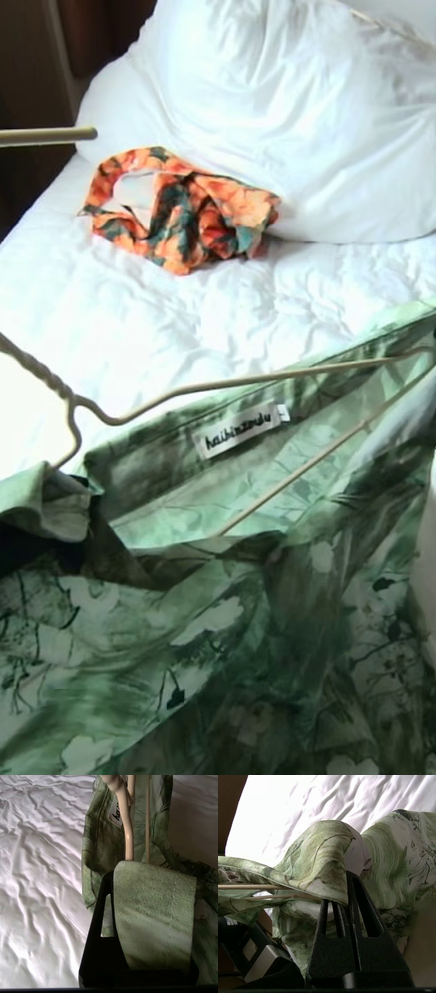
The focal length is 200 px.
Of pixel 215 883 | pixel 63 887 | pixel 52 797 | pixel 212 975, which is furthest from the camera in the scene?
pixel 52 797

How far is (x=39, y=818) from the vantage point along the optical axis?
564 mm

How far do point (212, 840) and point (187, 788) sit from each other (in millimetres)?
178

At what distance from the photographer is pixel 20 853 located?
515mm

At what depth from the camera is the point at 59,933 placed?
0.41 m

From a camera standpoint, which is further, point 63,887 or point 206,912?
point 63,887

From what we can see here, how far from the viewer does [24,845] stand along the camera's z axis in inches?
20.65

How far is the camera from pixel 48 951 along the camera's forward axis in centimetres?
40.0

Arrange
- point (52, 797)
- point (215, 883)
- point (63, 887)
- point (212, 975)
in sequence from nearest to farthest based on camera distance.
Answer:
point (212, 975), point (215, 883), point (63, 887), point (52, 797)

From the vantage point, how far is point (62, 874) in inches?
18.98

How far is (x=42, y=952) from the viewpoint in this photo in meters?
0.40

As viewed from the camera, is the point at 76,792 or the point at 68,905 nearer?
the point at 68,905

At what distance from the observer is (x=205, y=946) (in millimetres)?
375

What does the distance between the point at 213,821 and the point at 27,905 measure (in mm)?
501

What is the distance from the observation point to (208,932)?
0.38 metres

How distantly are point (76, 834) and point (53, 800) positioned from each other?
0.15m

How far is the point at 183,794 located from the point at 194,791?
31 millimetres

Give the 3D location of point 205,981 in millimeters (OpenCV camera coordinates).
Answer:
(173, 177, 350)

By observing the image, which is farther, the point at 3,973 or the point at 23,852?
the point at 23,852

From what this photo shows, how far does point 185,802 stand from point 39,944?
0.51 m

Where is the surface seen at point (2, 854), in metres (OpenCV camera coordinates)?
(-0.289, -0.081, 0.520)

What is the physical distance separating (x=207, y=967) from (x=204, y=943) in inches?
1.72

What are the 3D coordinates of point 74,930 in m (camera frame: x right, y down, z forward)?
(-0.075, 0.100, 0.414)
